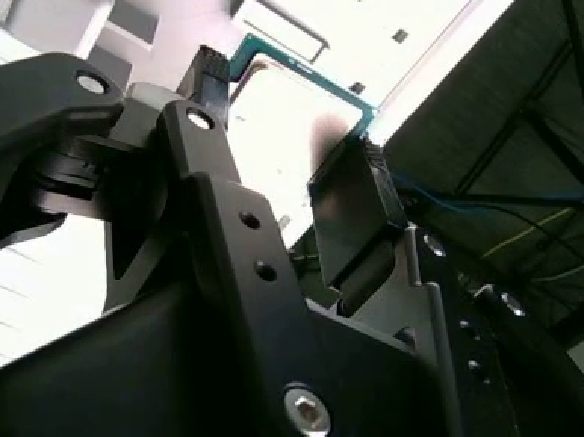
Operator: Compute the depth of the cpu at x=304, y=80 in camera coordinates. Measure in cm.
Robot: Around 14.5 centimeters.
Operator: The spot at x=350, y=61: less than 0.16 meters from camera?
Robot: No
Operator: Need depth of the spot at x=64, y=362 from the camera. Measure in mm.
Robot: Somewhere near 64 millimeters.
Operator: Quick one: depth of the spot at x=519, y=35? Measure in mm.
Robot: I'd say 1242 millimeters.
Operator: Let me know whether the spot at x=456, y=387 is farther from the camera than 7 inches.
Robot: No
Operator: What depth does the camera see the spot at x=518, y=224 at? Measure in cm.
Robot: It's roughly 152.2 centimeters from the lens.
